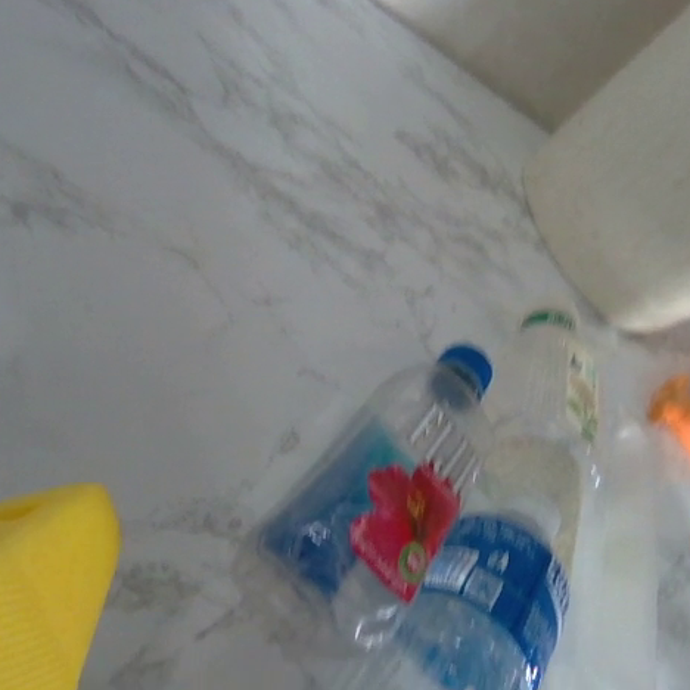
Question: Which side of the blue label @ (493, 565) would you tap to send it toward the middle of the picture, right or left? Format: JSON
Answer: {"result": "right"}

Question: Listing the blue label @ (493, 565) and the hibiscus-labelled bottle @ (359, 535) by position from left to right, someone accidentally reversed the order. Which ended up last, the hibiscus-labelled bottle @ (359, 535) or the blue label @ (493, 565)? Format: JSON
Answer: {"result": "the hibiscus-labelled bottle"}

